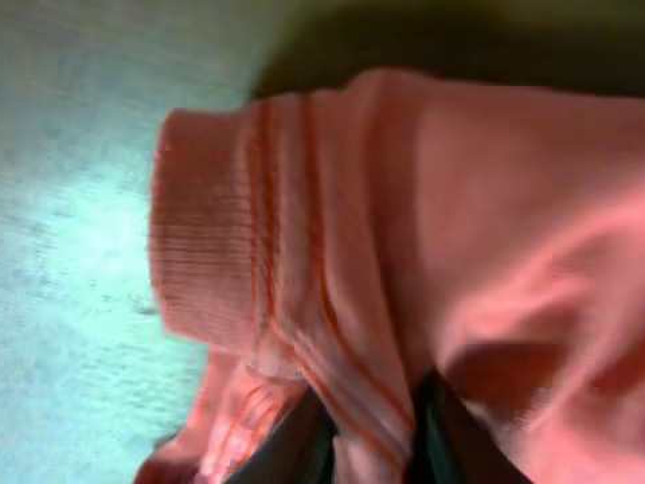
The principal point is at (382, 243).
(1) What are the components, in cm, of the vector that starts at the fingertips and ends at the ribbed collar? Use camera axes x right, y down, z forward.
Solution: [-3.2, -3.6, -1.2]
